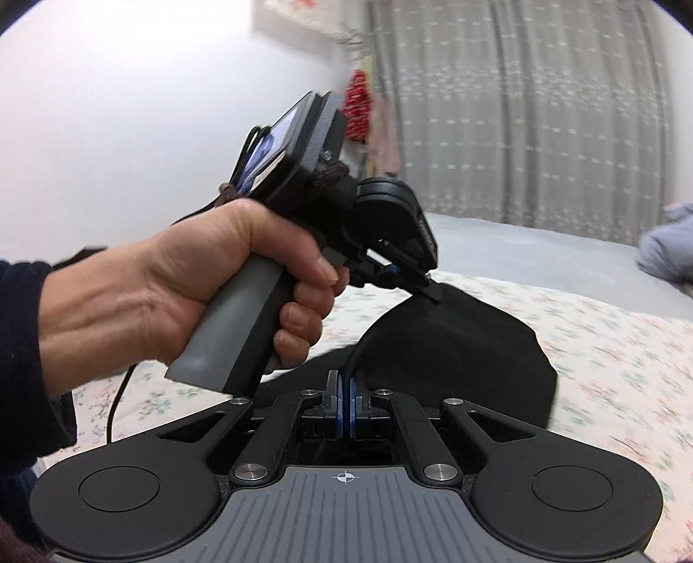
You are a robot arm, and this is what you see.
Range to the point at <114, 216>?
Approximately 1111 mm.

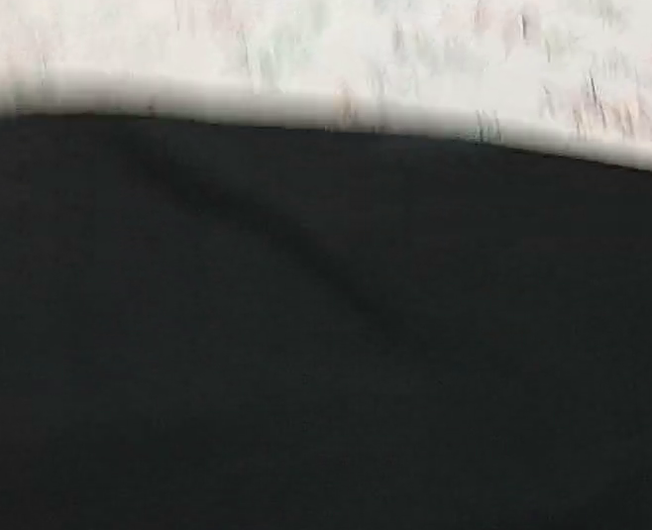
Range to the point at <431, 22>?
Approximately 364 mm.

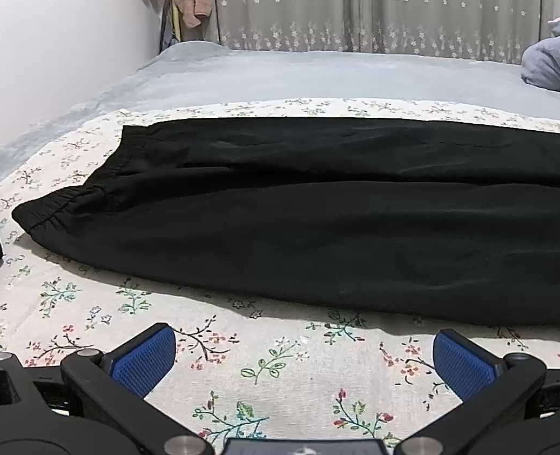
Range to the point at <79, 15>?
Approximately 1630 mm.

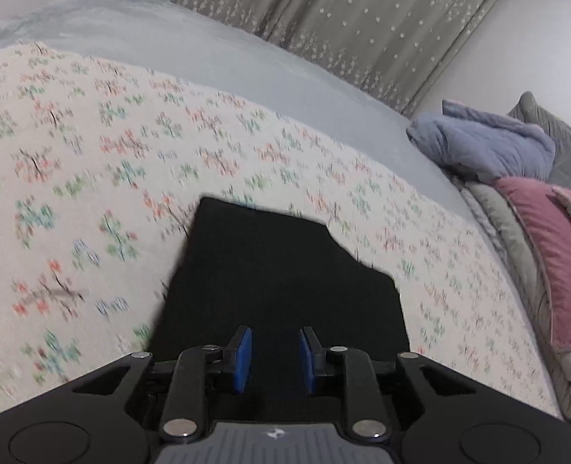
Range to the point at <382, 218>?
Approximately 479 mm.

